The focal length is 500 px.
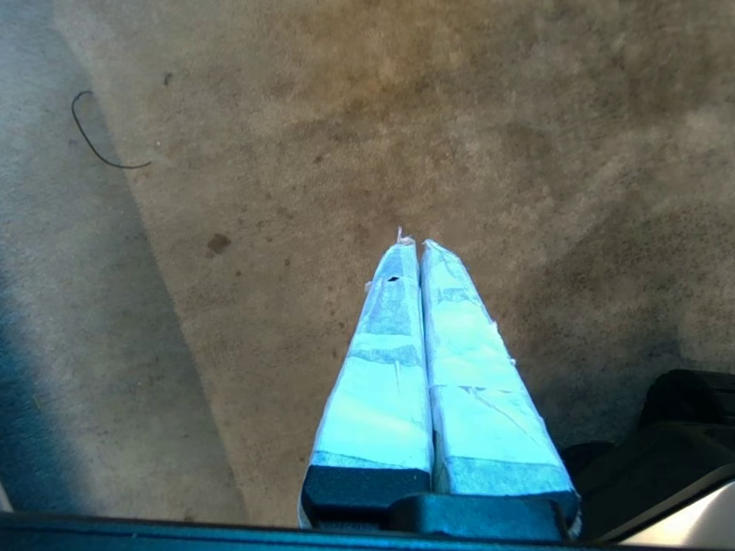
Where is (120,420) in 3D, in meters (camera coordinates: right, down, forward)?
(-0.282, 0.166, 0.562)

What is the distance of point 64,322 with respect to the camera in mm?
548

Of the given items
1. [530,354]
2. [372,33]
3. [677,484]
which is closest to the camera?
[677,484]

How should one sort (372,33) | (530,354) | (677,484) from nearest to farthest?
1. (677,484)
2. (372,33)
3. (530,354)

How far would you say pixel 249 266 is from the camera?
0.533 metres

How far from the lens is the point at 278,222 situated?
1.725 feet

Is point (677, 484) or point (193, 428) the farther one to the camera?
point (193, 428)

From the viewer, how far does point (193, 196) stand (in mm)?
525

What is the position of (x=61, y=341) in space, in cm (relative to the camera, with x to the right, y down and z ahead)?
(-34.2, 7.4, 55.1)

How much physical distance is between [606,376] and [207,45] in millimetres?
550

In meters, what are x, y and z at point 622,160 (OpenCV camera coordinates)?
(0.263, -0.119, 0.510)

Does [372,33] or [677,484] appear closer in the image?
[677,484]

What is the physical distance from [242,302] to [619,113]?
44.0 centimetres

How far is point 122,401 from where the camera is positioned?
1.832 feet

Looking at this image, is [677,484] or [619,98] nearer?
[677,484]

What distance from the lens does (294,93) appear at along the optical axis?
0.507 metres

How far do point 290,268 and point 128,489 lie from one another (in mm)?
326

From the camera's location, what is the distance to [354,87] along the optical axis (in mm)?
505

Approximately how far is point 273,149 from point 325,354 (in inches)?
8.89

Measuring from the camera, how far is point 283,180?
0.520 m

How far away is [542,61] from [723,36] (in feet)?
0.595

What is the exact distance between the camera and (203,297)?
53.9cm

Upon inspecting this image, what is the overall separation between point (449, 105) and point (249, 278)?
27.6 cm
